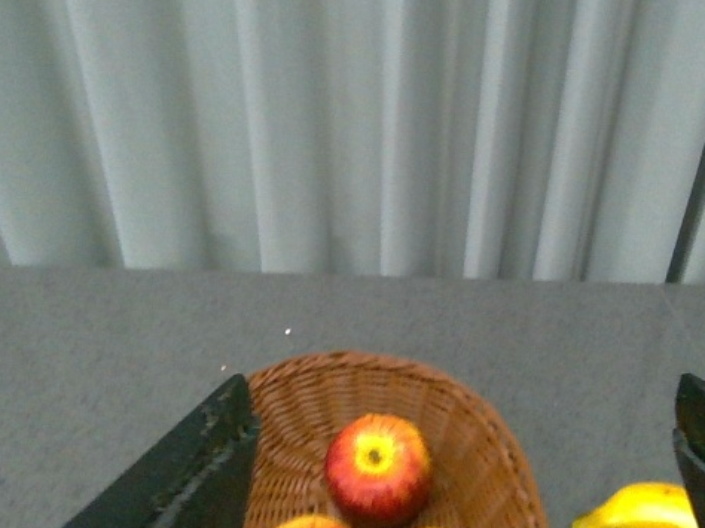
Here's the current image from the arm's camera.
Query: How much should the hand move up or down, in its own frame, to line up with the brown wicker basket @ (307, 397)?
Result: down by 25.2 cm
Query: Would a 13 cm advance of the TCP along its approach vector fall short of the brown wicker basket? Write 1 for yes and 0 for no.
Result: 1
Query: Can you see if the brown wicker basket is left of the fingertips? Write 1 for yes and 0 for no.
Result: 1
